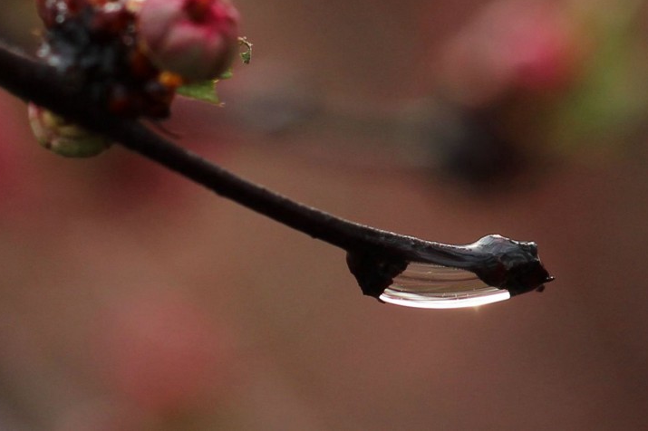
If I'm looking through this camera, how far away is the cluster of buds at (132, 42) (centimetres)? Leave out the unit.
6.8
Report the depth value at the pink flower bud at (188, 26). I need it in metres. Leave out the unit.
0.064
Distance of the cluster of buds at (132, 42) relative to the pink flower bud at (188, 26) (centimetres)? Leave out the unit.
0.5
